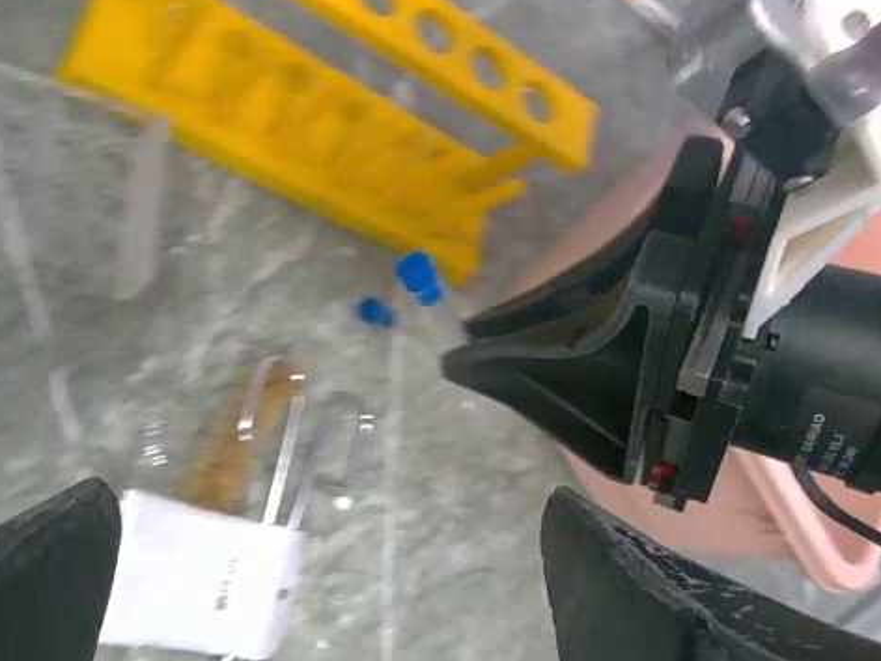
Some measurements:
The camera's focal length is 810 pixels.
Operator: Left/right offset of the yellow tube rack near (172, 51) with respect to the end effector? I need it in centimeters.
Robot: Left by 8.4 centimeters.
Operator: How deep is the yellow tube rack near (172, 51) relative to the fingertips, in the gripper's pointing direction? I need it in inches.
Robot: 11.0 inches.
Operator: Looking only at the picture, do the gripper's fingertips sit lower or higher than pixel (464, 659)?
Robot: Higher.
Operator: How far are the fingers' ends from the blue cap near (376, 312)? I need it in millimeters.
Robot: 278 millimeters.
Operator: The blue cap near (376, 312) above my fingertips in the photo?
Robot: Yes.
